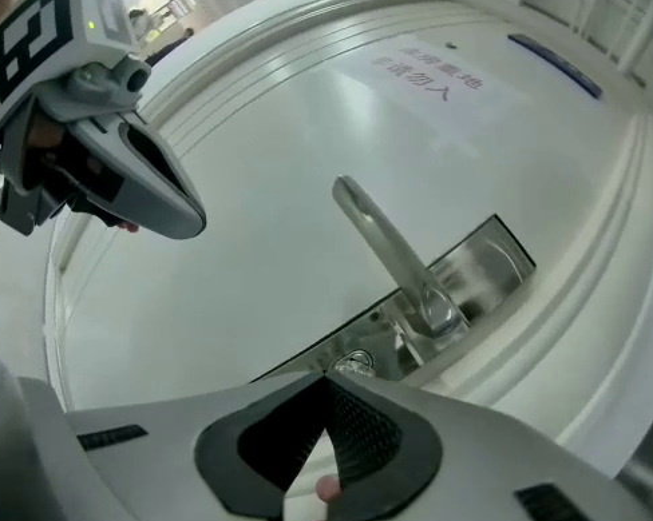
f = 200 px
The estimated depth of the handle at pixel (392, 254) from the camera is 12 cm.
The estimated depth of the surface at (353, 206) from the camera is 14 cm.
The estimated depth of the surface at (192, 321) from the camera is 23 cm.
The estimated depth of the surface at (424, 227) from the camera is 19 cm.
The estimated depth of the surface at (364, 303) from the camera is 18 cm.
